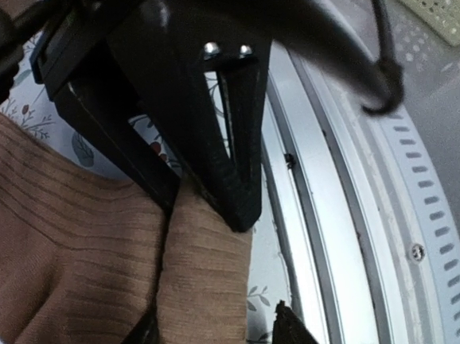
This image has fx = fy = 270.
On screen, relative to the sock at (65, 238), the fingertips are lower.
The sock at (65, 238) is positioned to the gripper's left.
